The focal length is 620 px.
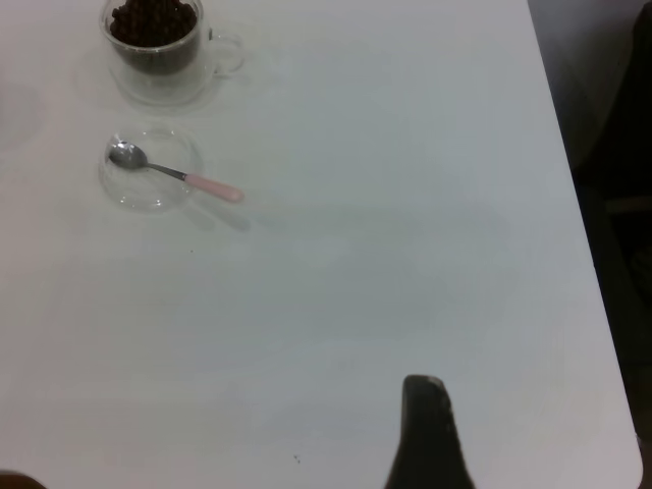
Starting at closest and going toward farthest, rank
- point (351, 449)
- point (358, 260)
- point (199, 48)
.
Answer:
point (351, 449) < point (358, 260) < point (199, 48)

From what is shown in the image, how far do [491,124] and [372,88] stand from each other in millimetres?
118

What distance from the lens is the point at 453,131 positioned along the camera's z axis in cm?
57.9

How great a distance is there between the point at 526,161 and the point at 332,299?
226 mm

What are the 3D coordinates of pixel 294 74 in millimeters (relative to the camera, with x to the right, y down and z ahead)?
(-25, -170, 602)

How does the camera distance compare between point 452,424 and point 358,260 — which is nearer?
point 452,424

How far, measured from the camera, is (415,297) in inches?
19.68

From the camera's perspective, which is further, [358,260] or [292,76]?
[292,76]

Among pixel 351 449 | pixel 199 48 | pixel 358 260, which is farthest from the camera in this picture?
pixel 199 48

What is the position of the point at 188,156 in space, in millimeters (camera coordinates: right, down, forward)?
(-117, -83, 551)

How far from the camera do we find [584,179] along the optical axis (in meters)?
0.921

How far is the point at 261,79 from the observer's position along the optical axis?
59.7cm

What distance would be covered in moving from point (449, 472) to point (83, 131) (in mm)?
538

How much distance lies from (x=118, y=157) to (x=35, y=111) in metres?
0.094

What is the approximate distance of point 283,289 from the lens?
49.7cm

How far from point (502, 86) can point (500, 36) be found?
0.221ft

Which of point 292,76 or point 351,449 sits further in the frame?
point 292,76

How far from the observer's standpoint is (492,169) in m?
0.562

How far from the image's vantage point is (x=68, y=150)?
1.793 feet

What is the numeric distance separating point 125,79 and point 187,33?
80mm

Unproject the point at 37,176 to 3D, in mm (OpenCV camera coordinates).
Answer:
(-241, -63, 533)

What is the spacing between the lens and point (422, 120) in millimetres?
584

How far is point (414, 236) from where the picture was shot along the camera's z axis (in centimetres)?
52.6
